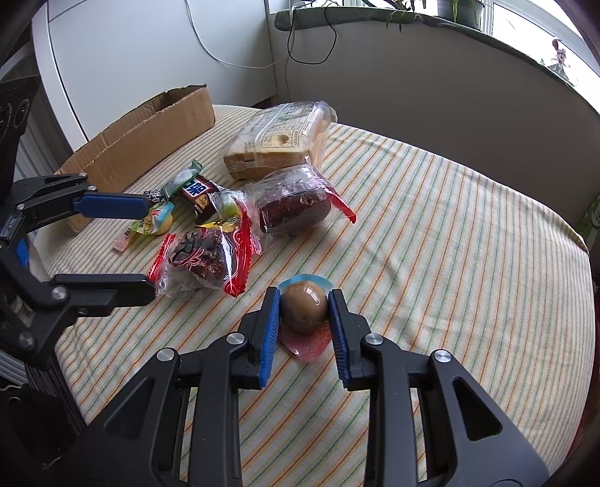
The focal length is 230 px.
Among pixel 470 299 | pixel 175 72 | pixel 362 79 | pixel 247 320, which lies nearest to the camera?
pixel 247 320

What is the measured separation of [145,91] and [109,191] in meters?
0.347

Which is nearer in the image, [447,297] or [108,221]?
[447,297]

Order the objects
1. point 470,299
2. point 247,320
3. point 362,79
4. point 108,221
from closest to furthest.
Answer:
point 247,320 < point 470,299 < point 108,221 < point 362,79

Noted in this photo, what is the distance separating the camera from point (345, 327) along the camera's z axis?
86 mm

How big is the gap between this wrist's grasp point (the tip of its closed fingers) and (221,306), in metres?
0.052

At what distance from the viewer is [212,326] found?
0.413ft

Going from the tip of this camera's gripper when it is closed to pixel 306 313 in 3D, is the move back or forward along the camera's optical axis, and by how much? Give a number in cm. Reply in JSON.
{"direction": "back", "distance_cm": 1.9}

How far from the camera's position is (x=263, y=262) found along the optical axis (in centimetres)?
15.4

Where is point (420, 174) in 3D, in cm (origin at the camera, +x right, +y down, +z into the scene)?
(11.4, -6.0, 19.6)

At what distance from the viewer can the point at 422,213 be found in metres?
0.167

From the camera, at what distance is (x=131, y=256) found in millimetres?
162

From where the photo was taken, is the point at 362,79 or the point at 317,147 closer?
the point at 317,147

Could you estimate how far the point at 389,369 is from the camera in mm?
61

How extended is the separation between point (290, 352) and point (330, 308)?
0.114ft

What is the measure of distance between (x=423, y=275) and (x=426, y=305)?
2.1 cm

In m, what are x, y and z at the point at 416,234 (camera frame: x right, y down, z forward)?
(0.085, -0.002, 0.156)

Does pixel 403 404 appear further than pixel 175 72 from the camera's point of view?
No

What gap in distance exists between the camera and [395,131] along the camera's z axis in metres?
0.569

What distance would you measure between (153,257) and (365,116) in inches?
25.42

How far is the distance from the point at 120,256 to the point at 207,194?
10.4cm

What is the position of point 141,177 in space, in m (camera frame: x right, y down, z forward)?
(-0.206, -0.078, 0.241)

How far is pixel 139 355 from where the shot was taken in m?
0.111

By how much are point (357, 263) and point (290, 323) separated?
0.061 meters

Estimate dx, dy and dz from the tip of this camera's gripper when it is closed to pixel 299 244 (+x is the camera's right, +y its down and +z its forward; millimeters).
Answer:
(-2, -31, 31)

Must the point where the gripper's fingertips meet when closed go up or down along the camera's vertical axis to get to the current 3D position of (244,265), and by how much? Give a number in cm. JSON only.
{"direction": "up", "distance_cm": 2.1}

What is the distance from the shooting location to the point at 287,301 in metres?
0.114
